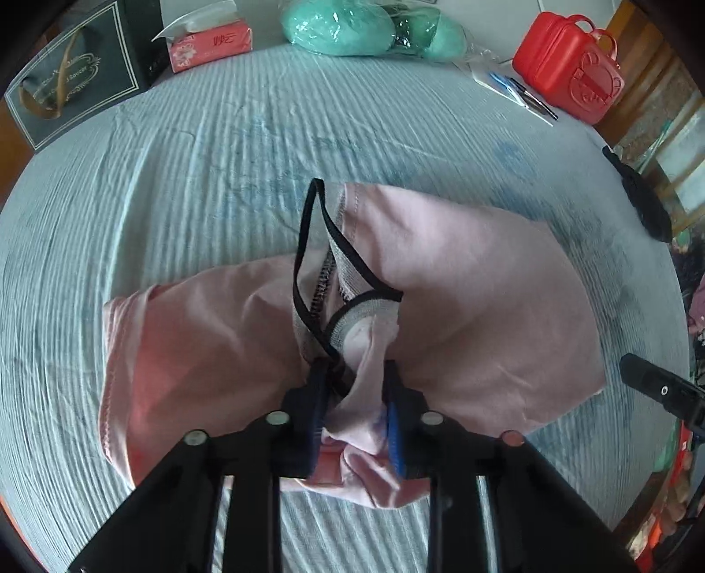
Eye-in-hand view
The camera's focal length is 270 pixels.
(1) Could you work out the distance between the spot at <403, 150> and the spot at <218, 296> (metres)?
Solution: Roughly 0.18 m in a straight line.
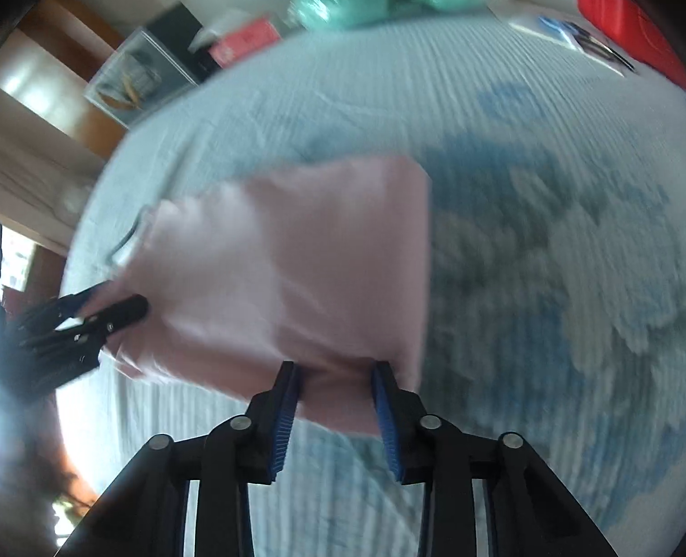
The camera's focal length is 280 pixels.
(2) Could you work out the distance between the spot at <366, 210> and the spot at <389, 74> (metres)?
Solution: Roughly 0.18 m in a straight line.
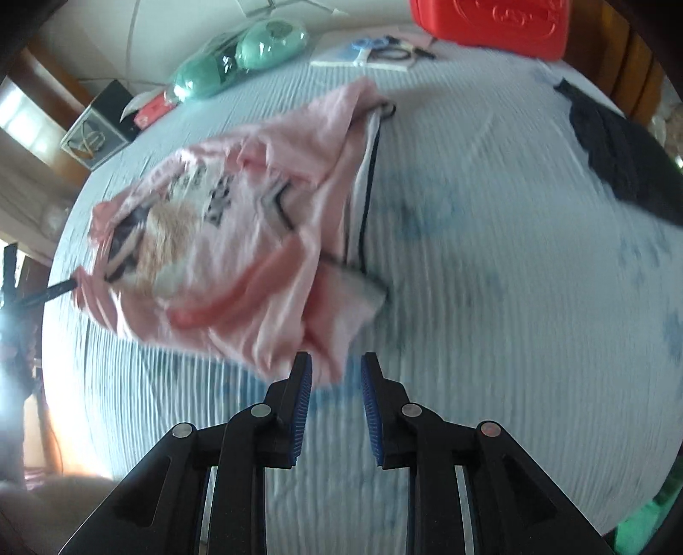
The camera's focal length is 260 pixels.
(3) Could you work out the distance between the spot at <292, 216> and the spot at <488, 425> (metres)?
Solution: Roughly 0.22 m in a straight line.
